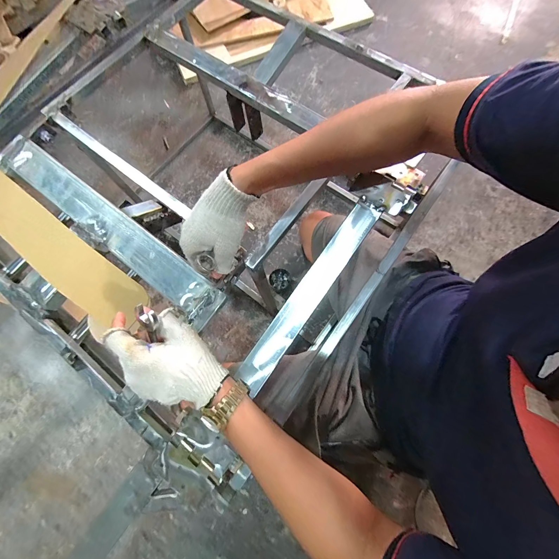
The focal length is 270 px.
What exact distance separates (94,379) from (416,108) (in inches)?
21.07

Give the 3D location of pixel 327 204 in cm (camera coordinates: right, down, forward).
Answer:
(15.9, -25.0, 88.5)

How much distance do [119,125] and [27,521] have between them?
1.22 m

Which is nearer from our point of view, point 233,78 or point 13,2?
point 233,78

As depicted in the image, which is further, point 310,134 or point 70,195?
point 70,195

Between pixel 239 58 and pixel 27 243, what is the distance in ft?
3.46

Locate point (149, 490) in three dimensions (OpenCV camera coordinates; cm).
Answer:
(-16.9, 27.4, 34.4)

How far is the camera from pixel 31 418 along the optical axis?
0.72 metres

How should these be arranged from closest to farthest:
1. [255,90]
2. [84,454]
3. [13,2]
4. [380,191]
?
[380,191]
[255,90]
[84,454]
[13,2]

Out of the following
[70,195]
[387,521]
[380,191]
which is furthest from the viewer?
[70,195]

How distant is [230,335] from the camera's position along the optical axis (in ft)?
2.57

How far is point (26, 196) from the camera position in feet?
1.45

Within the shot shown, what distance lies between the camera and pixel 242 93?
49.1 cm

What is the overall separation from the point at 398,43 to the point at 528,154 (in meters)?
1.15

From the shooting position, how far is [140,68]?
3.554 ft

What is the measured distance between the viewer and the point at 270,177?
0.32 meters

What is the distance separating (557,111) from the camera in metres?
0.21

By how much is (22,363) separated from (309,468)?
88.7cm

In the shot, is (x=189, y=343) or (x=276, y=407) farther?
(x=276, y=407)

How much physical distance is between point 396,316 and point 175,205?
16.45 inches

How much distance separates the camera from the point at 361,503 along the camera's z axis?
306mm

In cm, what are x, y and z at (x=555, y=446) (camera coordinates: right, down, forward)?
(16.8, 10.2, 16.2)

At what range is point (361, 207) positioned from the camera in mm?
390
